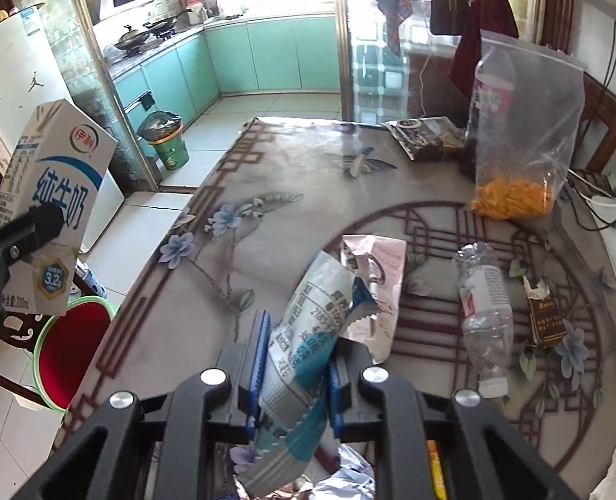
**Question:** For this image, is the camera closer to the surface at (125, 13) or not, when compared with the brown wrapper seen at (544, 322)? (yes/no)
**Answer:** no

**Question:** For this image, is the camera closer to the surface at (304, 332) or not, when compared with the green trash can seen at (164, 139)? (yes/no)
**Answer:** yes

**Question:** For this image, is the camera closer to the pink torn pouch seen at (379, 277) or not, when compared with the dark packet seen at (426, 136)? (yes/no)
**Answer:** yes

**Question:** For this image, is the camera closer to the red bin seen at (70, 352) or not, when compared with the surface at (516, 104)? (yes/no)
**Answer:** no

**Question:** For this image, is the camera closer to the drink bottle seen at (490, 84) or not, when compared with the surface at (159, 205)? (yes/no)
**Answer:** yes

